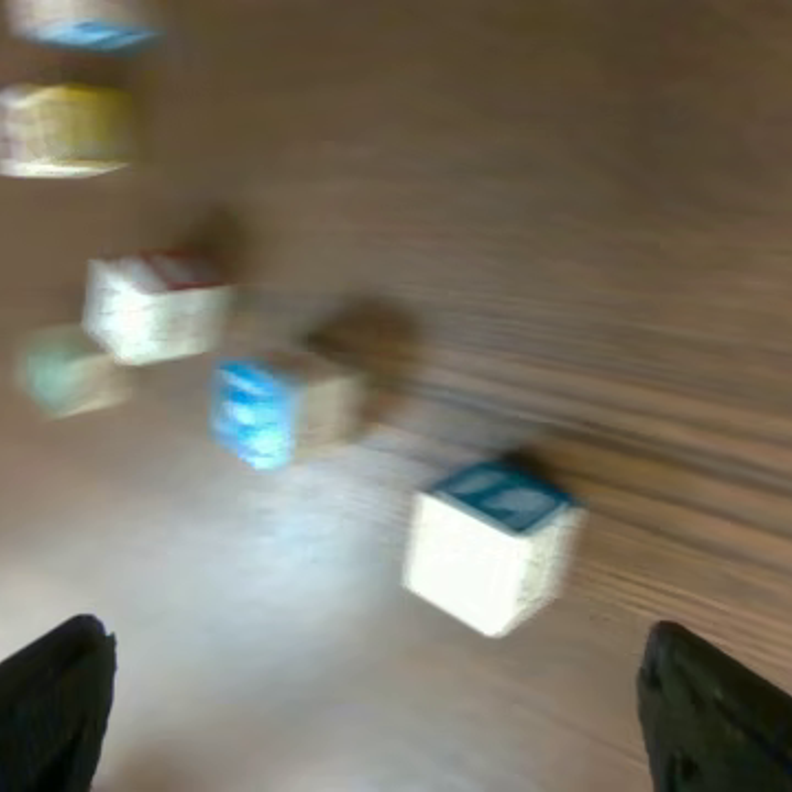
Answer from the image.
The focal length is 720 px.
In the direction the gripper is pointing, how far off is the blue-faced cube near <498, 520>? 0.077 metres.
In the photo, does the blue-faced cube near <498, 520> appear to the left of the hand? No.
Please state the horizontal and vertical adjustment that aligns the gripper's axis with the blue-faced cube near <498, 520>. Right by 0.031 metres / down by 0.031 metres.
